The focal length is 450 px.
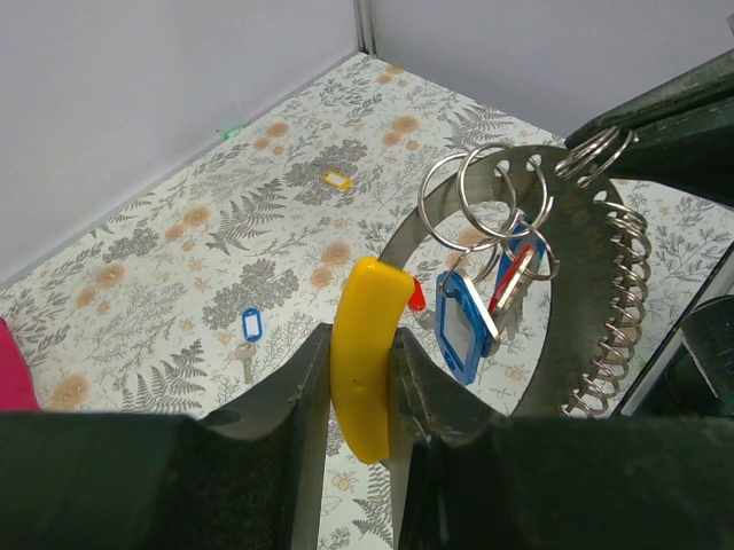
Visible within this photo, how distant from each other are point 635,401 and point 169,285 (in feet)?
1.895

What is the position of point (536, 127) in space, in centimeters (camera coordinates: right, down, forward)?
(26.1, -24.1, 69.6)

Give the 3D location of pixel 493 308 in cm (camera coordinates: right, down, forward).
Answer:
(3.8, 0.8, 13.6)

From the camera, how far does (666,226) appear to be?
0.565 meters

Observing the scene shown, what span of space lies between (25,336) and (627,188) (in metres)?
0.837

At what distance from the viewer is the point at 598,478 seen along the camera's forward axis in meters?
0.031

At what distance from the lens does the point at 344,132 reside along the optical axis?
0.746 metres

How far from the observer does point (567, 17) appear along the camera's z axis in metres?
0.613

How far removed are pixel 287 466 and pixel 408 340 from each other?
0.061 metres

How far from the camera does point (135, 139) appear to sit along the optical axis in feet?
2.272

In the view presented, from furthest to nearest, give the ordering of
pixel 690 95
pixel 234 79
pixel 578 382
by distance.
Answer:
pixel 234 79, pixel 578 382, pixel 690 95

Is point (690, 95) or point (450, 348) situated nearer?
point (690, 95)

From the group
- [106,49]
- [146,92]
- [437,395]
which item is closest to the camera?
[437,395]

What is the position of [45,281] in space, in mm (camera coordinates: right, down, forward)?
(-470, 0, 637)

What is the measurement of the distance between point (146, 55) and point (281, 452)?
0.738m

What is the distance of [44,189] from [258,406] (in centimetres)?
73.3

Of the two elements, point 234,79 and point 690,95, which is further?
point 234,79

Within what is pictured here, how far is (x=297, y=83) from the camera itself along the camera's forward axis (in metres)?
0.853

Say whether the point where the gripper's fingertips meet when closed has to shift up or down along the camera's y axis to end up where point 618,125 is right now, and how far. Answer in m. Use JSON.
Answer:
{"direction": "up", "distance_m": 0.061}

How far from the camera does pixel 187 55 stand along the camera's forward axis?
67.9 centimetres

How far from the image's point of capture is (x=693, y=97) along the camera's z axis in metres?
0.111

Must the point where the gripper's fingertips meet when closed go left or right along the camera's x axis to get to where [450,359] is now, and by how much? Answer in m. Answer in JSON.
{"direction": "right", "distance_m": 0.031}

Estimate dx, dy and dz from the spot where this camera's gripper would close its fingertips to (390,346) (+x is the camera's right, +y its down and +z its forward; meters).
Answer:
(0.009, -0.001, -0.030)

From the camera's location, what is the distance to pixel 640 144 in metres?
0.117

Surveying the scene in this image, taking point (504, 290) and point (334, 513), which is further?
point (334, 513)

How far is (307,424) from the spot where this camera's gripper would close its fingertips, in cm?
6.1

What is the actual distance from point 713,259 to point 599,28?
337mm
